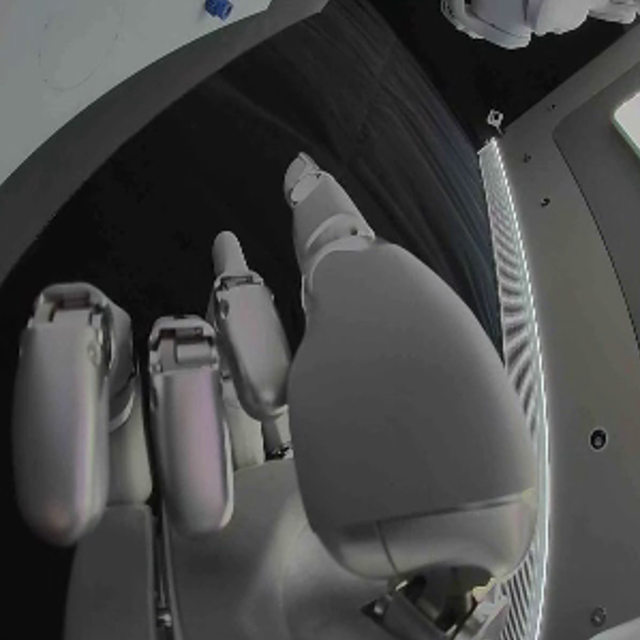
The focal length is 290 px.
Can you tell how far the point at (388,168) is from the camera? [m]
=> 1.15
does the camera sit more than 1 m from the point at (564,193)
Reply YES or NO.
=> YES
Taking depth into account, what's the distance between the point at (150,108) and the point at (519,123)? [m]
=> 3.34
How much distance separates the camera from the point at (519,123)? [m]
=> 2.28
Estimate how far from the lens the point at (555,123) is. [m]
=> 1.81
